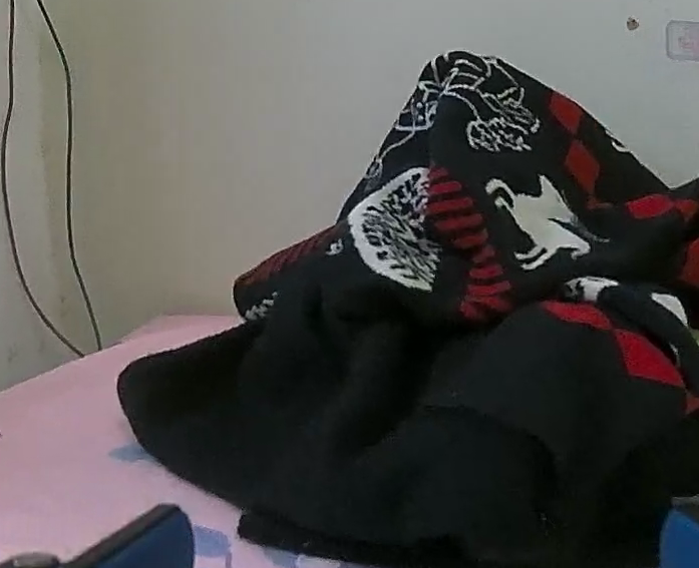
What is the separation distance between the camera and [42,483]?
34.3 centimetres

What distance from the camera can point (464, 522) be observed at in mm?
214

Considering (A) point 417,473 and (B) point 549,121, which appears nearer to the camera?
(A) point 417,473

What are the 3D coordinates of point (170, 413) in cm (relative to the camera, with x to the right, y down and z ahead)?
(-8.3, 5.8, 32.9)

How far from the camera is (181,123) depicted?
56.3cm

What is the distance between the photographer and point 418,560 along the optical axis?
251 mm

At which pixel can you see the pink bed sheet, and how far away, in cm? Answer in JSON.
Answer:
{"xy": [18, 452], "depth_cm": 37.7}

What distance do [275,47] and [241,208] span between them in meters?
0.125

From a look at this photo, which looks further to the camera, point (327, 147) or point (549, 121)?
point (327, 147)

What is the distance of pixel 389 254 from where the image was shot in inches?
10.82

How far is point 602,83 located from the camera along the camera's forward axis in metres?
0.408

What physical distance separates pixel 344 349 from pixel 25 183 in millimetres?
487

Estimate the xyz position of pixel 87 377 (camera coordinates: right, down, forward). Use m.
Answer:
(-0.185, 0.063, 0.494)

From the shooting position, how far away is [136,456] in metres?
0.367

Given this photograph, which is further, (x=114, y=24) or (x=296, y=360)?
(x=114, y=24)

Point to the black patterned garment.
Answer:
(499, 352)

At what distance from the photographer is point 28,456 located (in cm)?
37.2

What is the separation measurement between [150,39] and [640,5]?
372 mm

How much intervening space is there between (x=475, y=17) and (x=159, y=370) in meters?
0.281
